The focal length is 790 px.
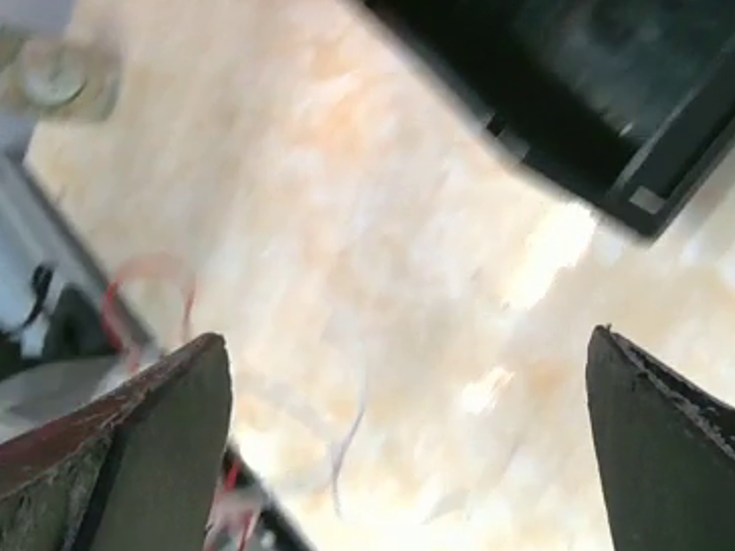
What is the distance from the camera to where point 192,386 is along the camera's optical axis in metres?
0.124

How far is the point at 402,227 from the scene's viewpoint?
42.5 centimetres

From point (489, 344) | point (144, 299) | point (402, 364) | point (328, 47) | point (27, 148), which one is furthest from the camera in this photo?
point (27, 148)

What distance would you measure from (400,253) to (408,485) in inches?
4.80

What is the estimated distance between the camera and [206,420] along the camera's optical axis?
0.133 metres

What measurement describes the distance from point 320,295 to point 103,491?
0.378 meters

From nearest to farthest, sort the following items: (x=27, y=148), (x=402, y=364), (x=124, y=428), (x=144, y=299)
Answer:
(x=124, y=428) → (x=402, y=364) → (x=144, y=299) → (x=27, y=148)

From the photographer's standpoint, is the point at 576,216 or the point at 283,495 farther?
the point at 283,495

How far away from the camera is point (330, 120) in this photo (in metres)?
0.466

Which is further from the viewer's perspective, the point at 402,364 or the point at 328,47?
the point at 328,47

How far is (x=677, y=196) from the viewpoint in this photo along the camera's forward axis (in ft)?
0.945

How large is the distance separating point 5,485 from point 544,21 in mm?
336

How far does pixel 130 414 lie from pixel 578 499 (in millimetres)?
288

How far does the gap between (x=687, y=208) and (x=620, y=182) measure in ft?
0.153

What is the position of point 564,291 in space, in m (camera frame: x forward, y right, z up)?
(0.356, 0.090, -0.007)

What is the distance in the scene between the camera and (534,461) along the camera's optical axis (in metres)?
0.366

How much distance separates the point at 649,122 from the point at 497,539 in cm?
20.7

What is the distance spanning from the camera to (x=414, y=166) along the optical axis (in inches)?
16.53

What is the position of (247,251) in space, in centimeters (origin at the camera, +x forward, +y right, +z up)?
(51.8, -7.6, 1.6)

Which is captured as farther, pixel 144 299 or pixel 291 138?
pixel 144 299

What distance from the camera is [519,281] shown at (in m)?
0.373

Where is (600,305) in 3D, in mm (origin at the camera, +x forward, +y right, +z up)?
(343, 103, -13)

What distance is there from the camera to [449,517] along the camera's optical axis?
0.400 m
